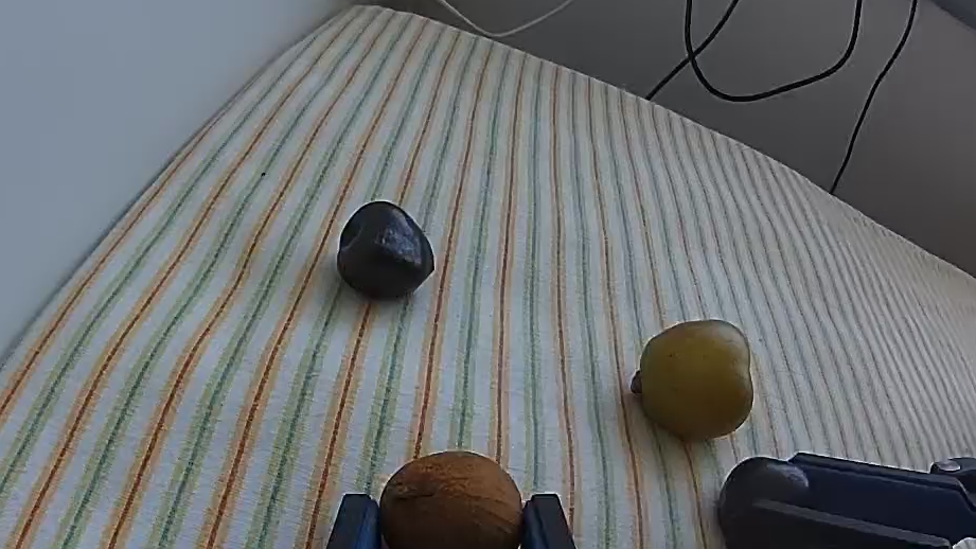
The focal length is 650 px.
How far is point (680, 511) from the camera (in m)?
0.150
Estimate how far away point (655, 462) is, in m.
0.160
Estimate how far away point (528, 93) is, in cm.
29.1
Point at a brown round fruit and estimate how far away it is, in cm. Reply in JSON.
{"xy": [451, 515], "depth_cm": 11.1}
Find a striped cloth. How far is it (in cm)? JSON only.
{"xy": [211, 386], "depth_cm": 13.7}
